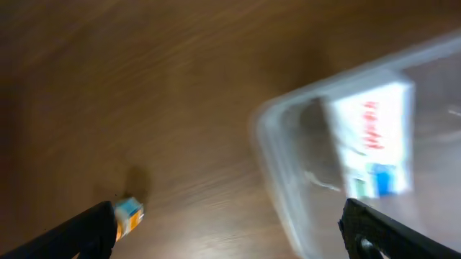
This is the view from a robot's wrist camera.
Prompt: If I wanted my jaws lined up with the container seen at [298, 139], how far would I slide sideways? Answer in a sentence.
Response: To line the gripper up with the container seen at [298, 139], it needs to move 7.5 centimetres to the right.

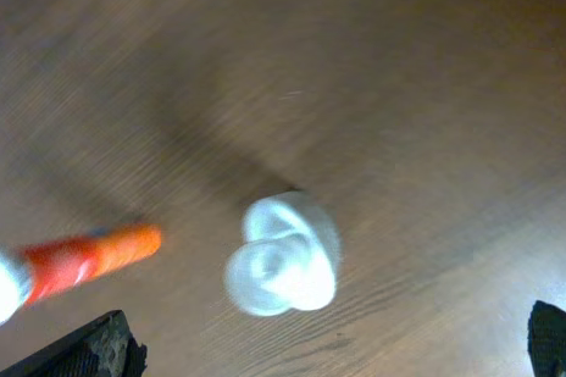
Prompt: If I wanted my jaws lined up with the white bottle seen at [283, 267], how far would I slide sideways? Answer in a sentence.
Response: To line the gripper up with the white bottle seen at [283, 267], it needs to move 1.2 centimetres to the left.

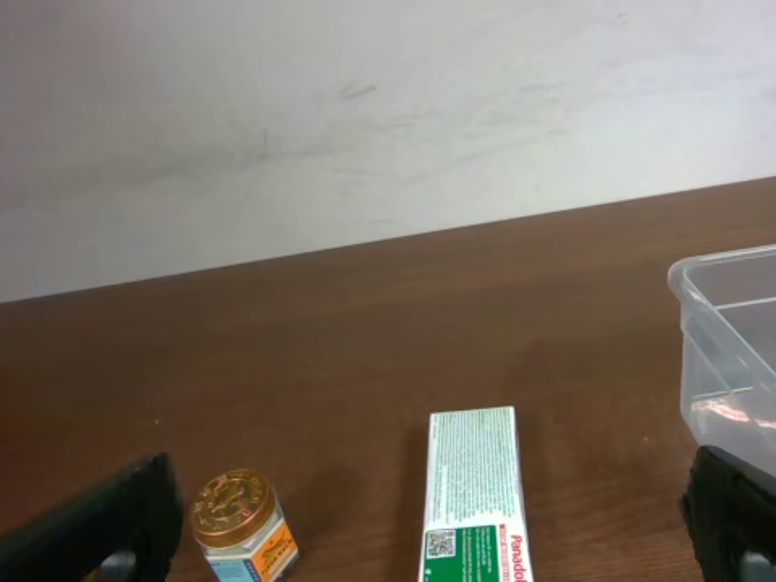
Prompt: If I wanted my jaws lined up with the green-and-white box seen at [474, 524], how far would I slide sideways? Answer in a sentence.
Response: To line the gripper up with the green-and-white box seen at [474, 524], it needs to move 1.8 centimetres to the right.

